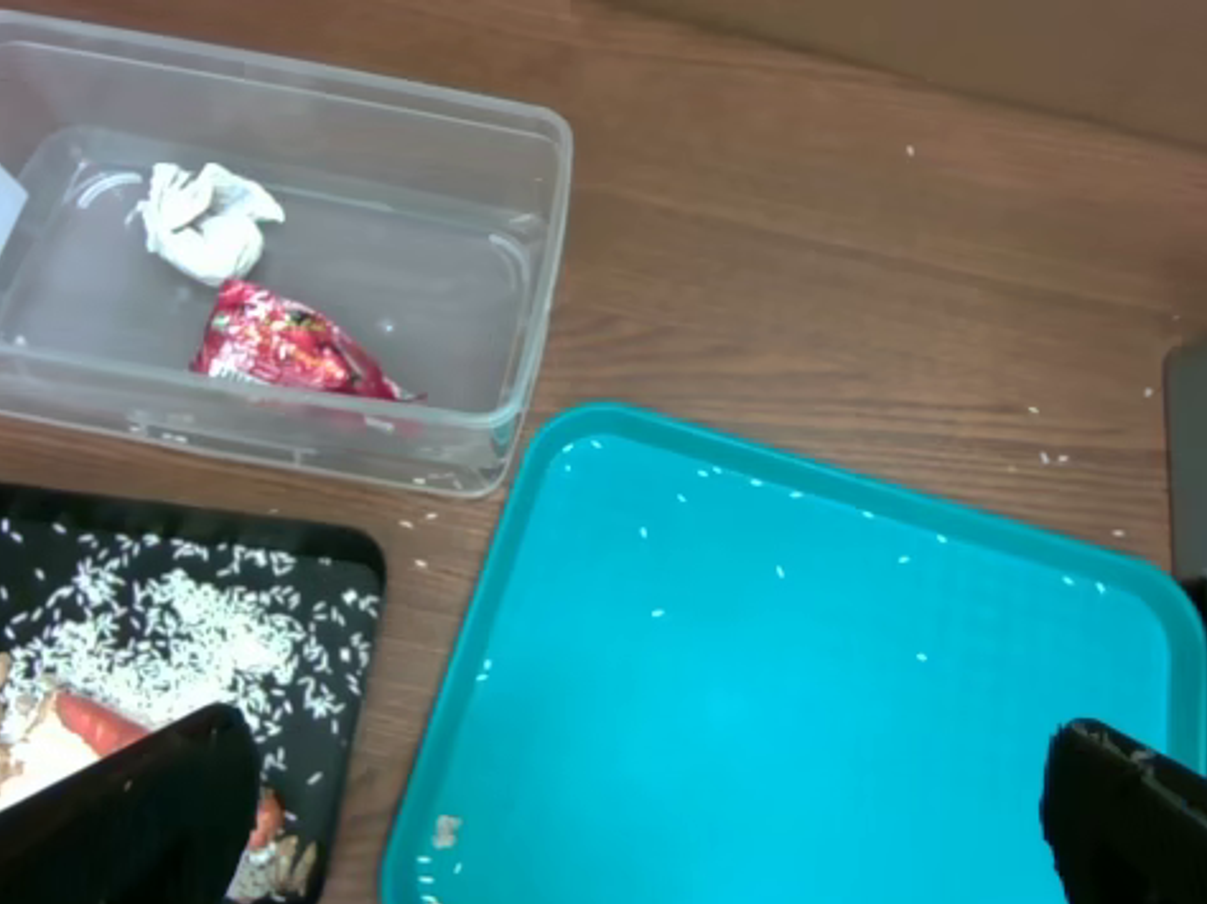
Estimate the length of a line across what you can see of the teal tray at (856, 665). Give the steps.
Physical size: about 42.5 cm
Edge pixels: (451, 659), (1205, 659)
Apparent size = 1205 - 451 = 754 px
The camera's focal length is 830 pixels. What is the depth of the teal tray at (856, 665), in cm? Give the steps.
Distance from the camera = focal length * physical size / apparent size = 830 * 42.5 / 754 = 46.8 cm
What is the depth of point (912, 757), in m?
0.447
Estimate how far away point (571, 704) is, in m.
0.434
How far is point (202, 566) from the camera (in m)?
0.433
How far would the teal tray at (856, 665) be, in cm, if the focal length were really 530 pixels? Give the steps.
Distance from the camera = focal length * physical size / apparent size = 530 * 42.5 / 754 = 29.9 cm
